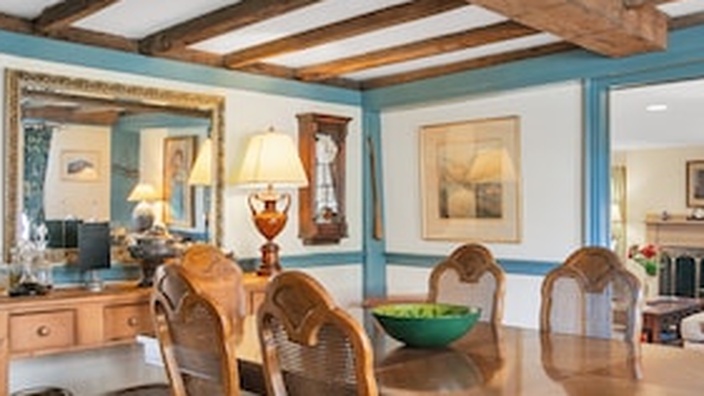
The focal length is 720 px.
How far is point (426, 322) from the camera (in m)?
2.39
